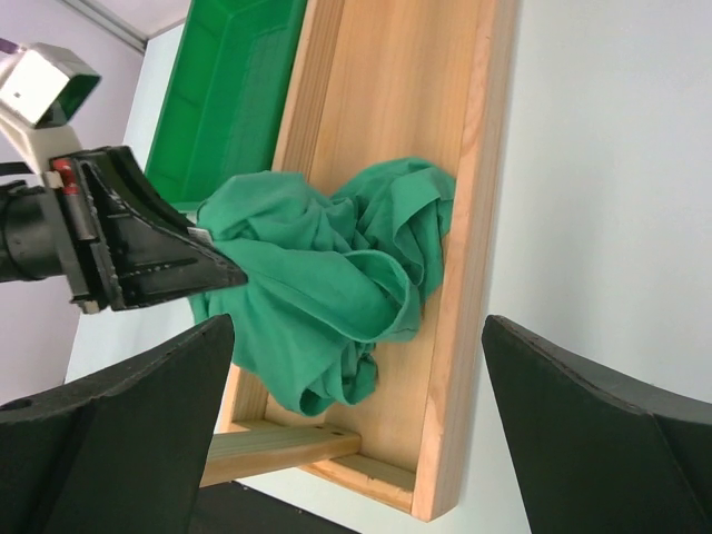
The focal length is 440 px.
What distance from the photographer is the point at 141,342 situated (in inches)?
25.21

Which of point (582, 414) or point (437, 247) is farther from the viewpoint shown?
point (437, 247)

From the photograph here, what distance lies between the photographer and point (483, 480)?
0.344 m

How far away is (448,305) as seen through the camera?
1.105 ft

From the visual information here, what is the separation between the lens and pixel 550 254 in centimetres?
35.3

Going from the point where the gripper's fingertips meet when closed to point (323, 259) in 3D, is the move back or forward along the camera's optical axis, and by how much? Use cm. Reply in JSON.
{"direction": "forward", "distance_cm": 18.4}

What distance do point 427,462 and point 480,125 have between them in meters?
0.269

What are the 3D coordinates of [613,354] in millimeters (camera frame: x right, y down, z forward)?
(184, 62, 314)

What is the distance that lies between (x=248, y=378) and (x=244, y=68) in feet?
1.540

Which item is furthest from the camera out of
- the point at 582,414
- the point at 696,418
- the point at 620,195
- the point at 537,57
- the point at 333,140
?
the point at 333,140

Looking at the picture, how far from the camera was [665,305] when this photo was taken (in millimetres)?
303

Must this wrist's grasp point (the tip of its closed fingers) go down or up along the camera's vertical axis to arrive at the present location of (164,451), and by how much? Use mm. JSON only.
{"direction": "down", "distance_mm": 24}

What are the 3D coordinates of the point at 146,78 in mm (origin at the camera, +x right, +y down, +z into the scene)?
(-415, -370, 832)

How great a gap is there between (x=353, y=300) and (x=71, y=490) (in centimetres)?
27.4

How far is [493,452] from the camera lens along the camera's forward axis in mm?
345

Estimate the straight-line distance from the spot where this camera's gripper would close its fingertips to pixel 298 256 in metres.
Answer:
0.186

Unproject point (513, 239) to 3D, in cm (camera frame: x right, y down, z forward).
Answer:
(13.0, -2.6, 37.2)

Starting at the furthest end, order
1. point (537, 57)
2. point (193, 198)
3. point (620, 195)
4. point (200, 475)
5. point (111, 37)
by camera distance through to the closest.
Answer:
point (111, 37), point (193, 198), point (537, 57), point (620, 195), point (200, 475)

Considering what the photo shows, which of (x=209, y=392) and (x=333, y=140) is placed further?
(x=333, y=140)

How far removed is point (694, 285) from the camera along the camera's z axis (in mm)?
296

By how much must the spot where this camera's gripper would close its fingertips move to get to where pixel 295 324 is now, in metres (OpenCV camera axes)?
(-0.049, 0.024, 0.181)

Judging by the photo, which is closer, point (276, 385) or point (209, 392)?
point (209, 392)

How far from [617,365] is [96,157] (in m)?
0.373

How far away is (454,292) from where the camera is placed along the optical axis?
33.7cm

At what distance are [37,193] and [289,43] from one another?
13.88 inches

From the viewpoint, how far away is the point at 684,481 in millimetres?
58

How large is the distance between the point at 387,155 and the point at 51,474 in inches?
17.05
